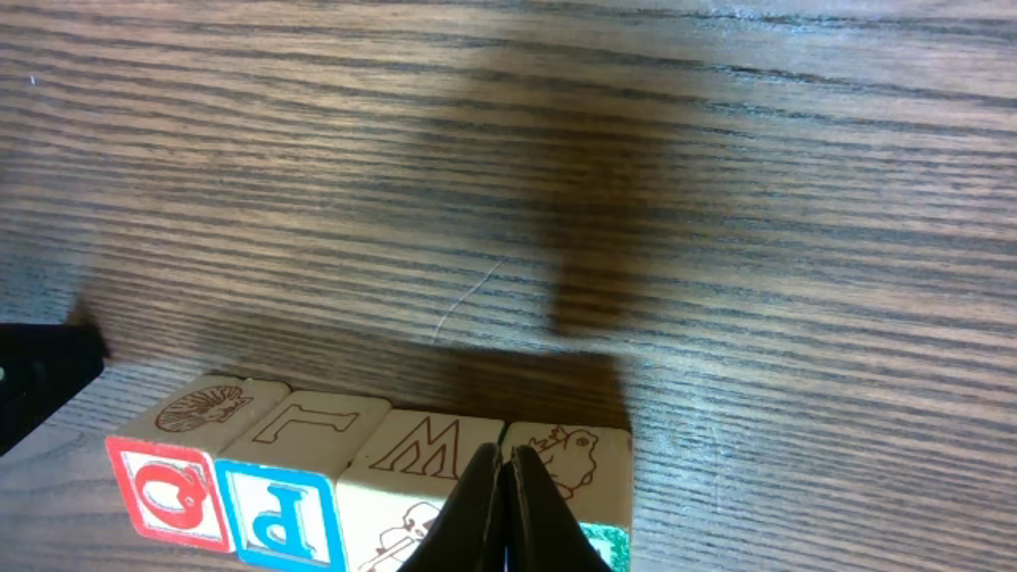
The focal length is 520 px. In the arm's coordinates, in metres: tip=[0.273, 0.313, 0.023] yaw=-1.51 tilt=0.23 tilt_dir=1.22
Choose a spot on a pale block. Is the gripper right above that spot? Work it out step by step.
Pale block: pixel (583, 453)
Where the gripper would land: (531, 388)
Error right in the image ≈ 0.013 m
Error up in the image ≈ -0.009 m
Image right, in the arm's axes = (cos(yaw), sin(yaw)) = (cos(-1.51), sin(-1.51)) = (0.061, -0.998)
Image up, in the arm's axes = (-sin(yaw), cos(yaw)) = (0.998, 0.061)
Move = error right × image right + error up × image up = 0.013 × (0.061, -0.998) + (-0.009) × (0.998, 0.061) = (-0.008, -0.014) m
Goal = tip + move = (0.273, 0.313) + (-0.008, -0.014) = (0.265, 0.299) m
Length of the move = √((-0.008)² + (-0.014)²) = 0.016 m
Lined up (within 0.02 m)? 0.016 < 0.02, so yes
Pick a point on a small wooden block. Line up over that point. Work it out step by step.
Small wooden block: pixel (164, 447)
Where the gripper would land: (531, 388)
Error right in the image ≈ -0.079 m
Error up in the image ≈ -0.009 m
Image right, in the arm's axes = (cos(yaw), sin(yaw)) = (cos(-1.51), sin(-1.51)) = (0.061, -0.998)
Image up, in the arm's axes = (-sin(yaw), cos(yaw)) = (0.998, 0.061)
Move = error right × image right + error up × image up = -0.079 × (0.061, -0.998) + (-0.009) × (0.998, 0.061) = (-0.014, 0.078) m
Goal = tip + move = (0.273, 0.313) + (-0.014, 0.078) = (0.259, 0.391) m
Length of the move = √((-0.014)² + 0.078²) = 0.079 m
Already lined up (within 0.02 m)? 0.079 ≥ 0.02, so no
